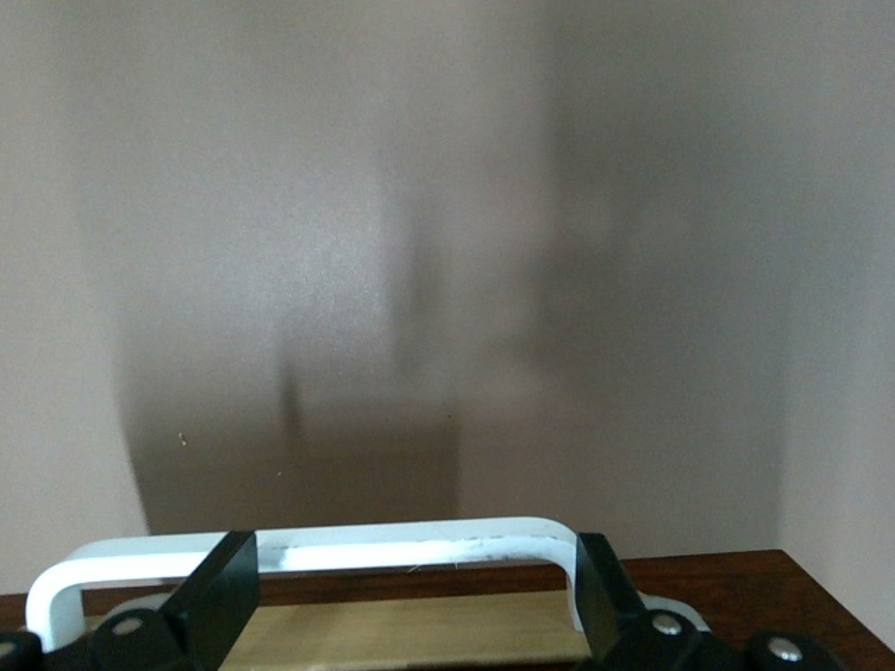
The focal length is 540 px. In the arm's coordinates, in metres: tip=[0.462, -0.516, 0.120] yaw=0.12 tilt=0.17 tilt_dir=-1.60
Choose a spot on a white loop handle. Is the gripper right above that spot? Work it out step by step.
White loop handle: pixel (498, 538)
Spot straight below the gripper: (417, 546)
Error right in the image ≈ 0.024 m
Error up in the image ≈ 0.007 m
Image right, in the arm's axes = (cos(yaw), sin(yaw)) = (cos(0.12), sin(0.12)) = (0.993, 0.120)
Image up, in the arm's axes = (-sin(yaw), cos(yaw)) = (-0.120, 0.993)
Move = error right * image right + error up * image up = 0.024 * (0.993, 0.120) + 0.007 * (-0.120, 0.993) = (0.023, 0.010) m
Goal = tip + move = (0.462, -0.516) + (0.023, 0.010) = (0.485, -0.506) m
Length of the move = sqrt(0.023^2 + 0.010^2) = 0.025 m
Lined up (within 0.02 m)? 0.025 >= 0.02, so no
